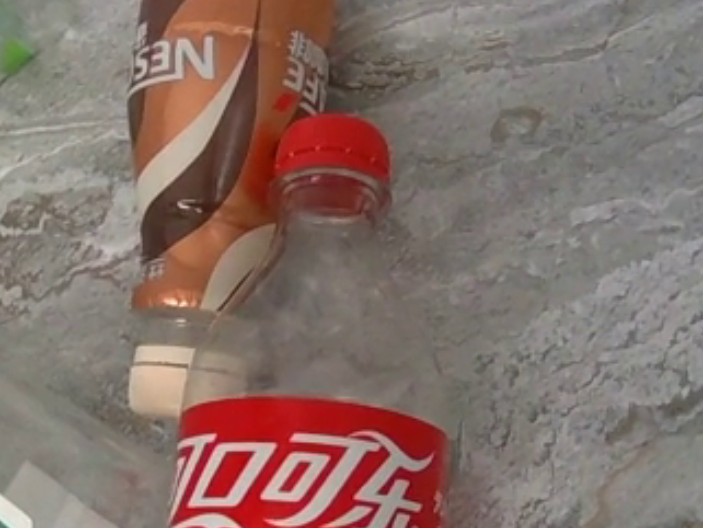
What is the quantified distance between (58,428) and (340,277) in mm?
87

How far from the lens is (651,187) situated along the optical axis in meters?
0.236

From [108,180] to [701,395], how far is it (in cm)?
20.0

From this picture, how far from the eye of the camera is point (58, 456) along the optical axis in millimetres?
211

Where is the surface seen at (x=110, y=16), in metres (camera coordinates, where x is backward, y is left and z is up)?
(-0.337, 0.096, 0.099)

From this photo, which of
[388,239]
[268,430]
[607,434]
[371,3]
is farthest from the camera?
[371,3]

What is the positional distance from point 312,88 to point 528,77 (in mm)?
64

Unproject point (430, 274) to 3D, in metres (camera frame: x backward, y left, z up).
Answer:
(-0.245, -0.021, -0.003)

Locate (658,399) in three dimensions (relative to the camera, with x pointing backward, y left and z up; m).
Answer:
(-0.213, -0.072, -0.033)

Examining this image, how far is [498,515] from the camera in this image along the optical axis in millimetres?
212

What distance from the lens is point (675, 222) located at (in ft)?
0.755

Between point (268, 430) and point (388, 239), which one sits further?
point (388, 239)

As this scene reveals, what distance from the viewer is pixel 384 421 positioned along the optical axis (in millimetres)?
171

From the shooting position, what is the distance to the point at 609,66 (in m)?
0.255

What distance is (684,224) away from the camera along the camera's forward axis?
0.753ft

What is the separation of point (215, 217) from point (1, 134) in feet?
0.487

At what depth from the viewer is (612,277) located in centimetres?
22.9

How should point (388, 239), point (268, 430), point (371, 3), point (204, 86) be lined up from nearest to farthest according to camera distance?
point (268, 430), point (204, 86), point (388, 239), point (371, 3)

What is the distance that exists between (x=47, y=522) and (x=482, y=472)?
10.8cm

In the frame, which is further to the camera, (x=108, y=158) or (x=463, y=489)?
(x=108, y=158)

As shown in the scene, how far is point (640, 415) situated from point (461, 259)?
0.062 meters

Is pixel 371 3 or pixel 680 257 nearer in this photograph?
pixel 680 257

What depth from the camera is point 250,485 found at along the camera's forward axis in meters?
0.165
